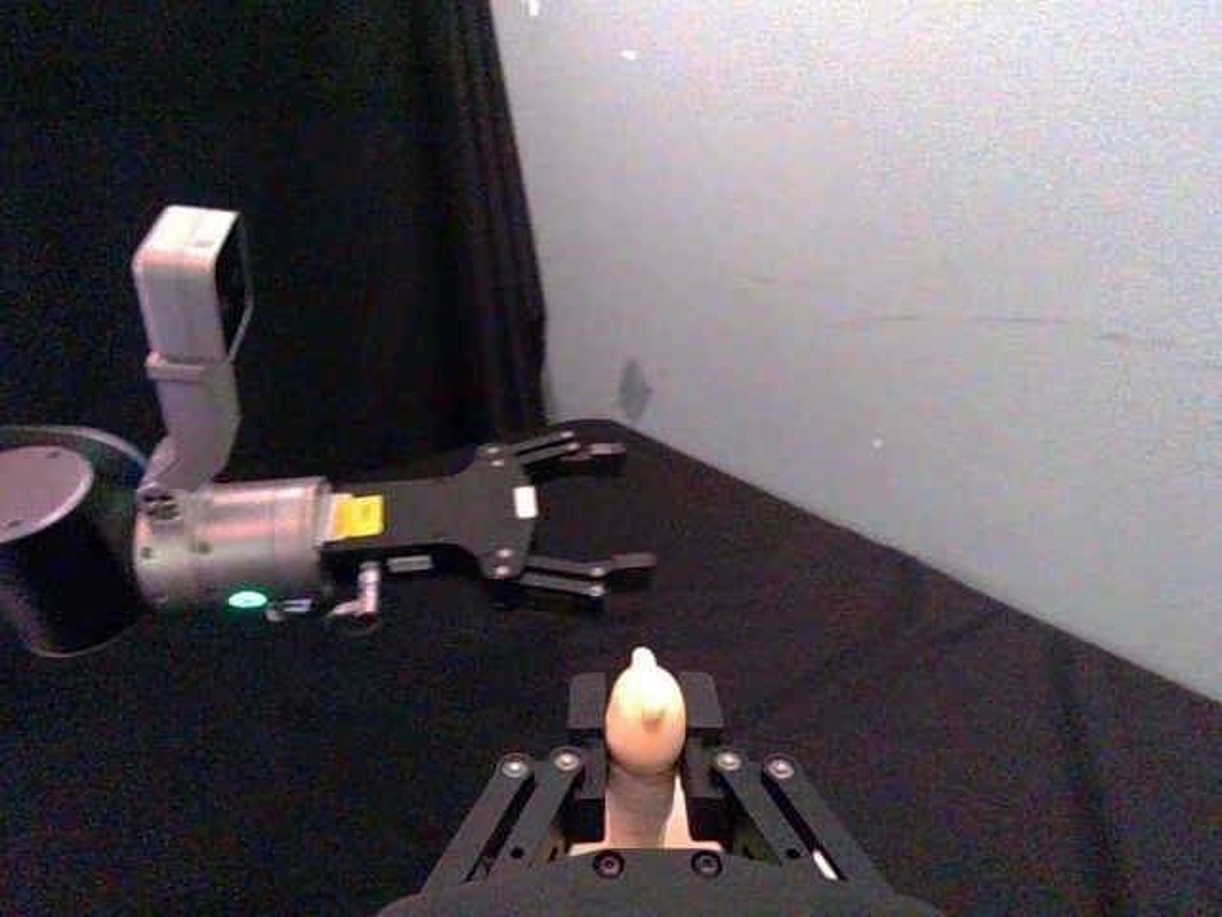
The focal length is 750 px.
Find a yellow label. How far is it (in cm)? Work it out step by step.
Location: (354, 514)
Edges: (333, 517), (382, 517)
Size in the image = 382 - 333 = 49 px
True size ≈ 2.3 cm
Depth = focal length * true size / size in the image = 750 * 2.3 / 49 = 35.2 cm
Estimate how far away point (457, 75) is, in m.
0.870
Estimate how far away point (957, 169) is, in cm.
43.1
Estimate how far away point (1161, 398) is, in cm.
37.0
